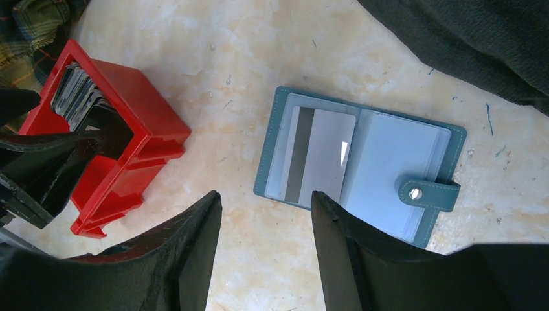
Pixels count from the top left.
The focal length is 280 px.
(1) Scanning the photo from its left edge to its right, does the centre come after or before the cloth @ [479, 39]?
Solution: before
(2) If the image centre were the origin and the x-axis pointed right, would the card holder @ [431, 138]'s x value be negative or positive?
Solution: positive
